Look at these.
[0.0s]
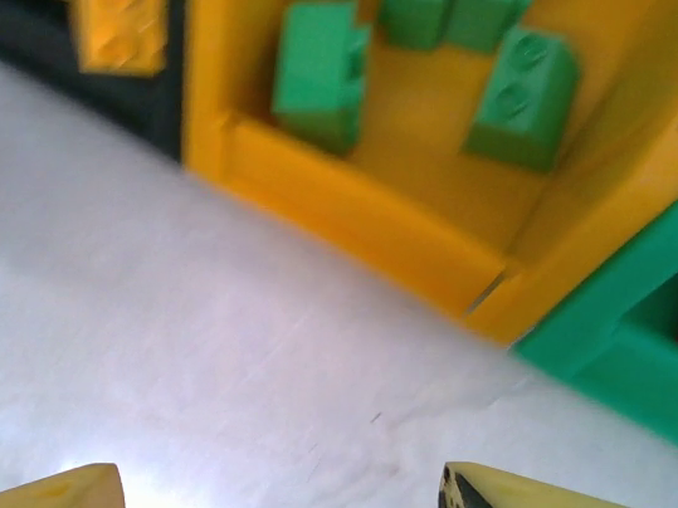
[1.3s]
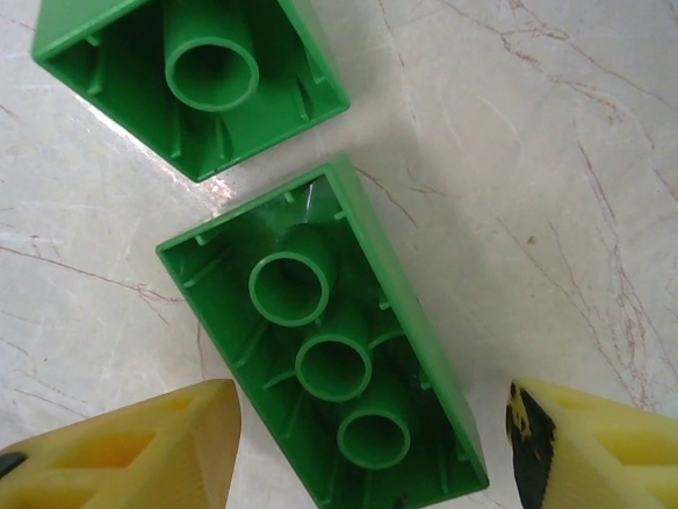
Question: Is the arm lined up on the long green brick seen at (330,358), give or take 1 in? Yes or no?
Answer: Yes.

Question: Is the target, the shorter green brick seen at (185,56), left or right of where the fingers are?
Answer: Left.

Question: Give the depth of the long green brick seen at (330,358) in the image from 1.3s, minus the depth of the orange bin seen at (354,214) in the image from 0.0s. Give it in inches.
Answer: -2.4 in.

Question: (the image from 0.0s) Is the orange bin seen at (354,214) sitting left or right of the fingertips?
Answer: Right.

